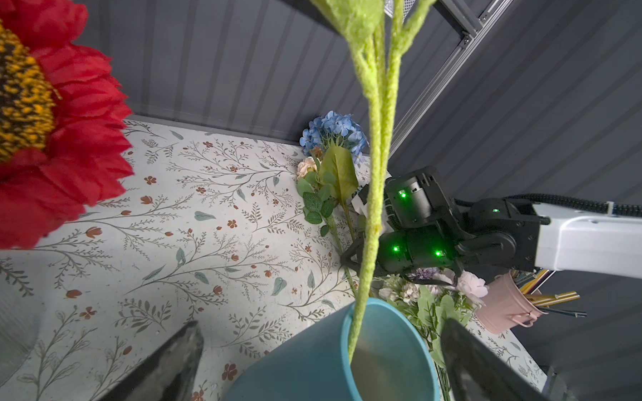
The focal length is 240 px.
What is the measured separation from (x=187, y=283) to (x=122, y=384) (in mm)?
285

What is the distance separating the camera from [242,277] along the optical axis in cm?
35.9

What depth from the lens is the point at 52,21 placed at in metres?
0.09

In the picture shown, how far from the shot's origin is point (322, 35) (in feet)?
1.74

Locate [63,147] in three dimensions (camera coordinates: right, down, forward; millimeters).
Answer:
(-98, -19, 91)

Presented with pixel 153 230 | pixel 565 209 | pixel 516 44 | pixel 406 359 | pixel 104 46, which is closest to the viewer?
pixel 406 359

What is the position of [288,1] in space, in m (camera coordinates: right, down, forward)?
(-0.062, -0.358, 0.455)

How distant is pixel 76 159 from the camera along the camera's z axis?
0.09 meters

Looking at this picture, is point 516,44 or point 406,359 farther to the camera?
point 516,44

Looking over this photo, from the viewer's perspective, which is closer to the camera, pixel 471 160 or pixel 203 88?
pixel 203 88

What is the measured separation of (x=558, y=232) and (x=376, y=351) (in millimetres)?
221

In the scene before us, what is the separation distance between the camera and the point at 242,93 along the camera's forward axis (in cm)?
54.7

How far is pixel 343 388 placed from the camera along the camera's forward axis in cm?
12.2

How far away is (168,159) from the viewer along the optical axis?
1.407ft

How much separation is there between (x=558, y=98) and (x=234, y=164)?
2.535 ft

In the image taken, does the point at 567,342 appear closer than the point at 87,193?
No

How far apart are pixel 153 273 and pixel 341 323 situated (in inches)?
10.91

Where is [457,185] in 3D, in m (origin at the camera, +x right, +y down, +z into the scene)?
(0.430, -0.044, 0.756)

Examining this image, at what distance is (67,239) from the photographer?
283mm

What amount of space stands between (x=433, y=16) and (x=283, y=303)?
730 mm

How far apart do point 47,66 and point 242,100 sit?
506 mm

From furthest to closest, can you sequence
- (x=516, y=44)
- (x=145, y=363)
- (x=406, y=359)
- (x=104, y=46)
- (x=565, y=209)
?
(x=516, y=44), (x=104, y=46), (x=565, y=209), (x=406, y=359), (x=145, y=363)

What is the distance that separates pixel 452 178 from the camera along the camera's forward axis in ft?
2.51
